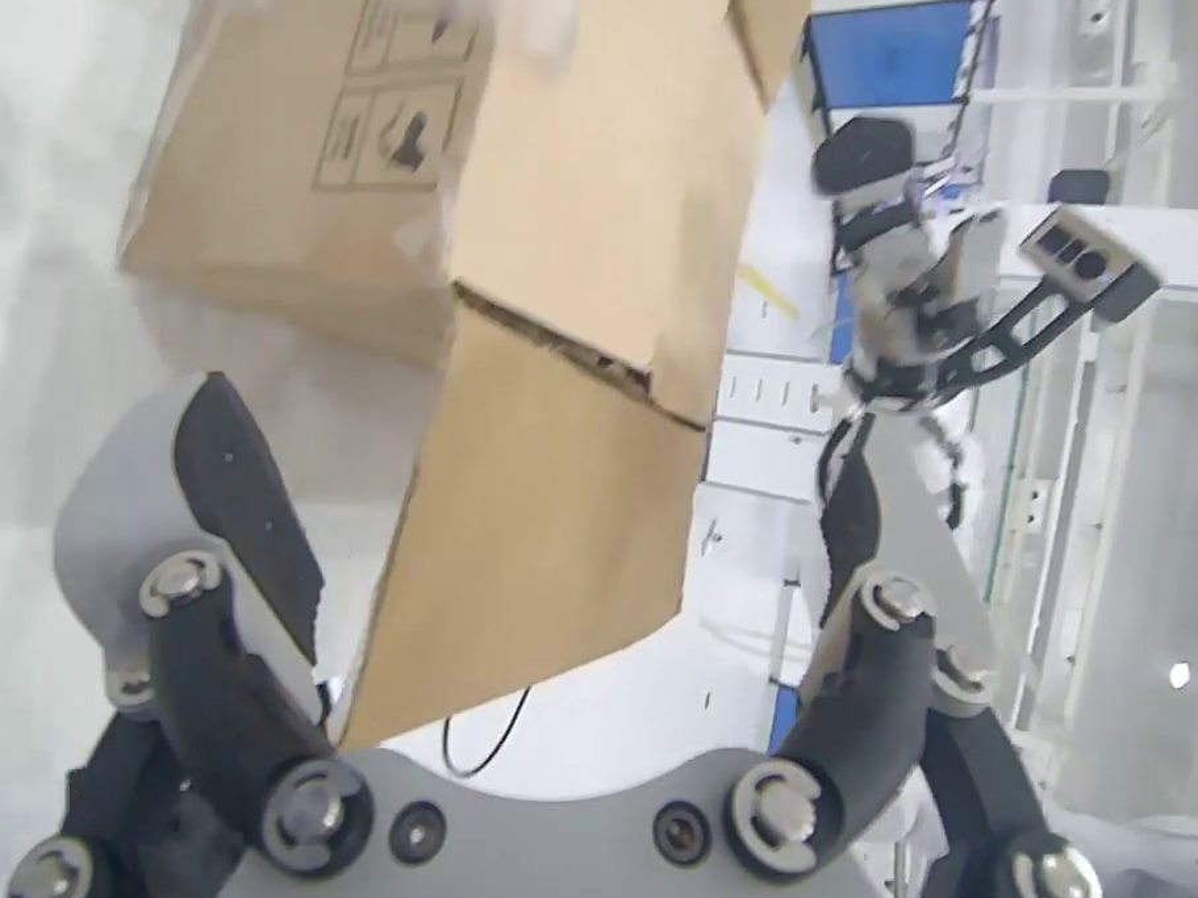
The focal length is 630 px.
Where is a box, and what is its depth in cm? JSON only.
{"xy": [364, 166], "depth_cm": 18.1}
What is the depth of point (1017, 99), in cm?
471.4
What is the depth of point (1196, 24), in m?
4.109
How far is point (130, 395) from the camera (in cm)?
24.9
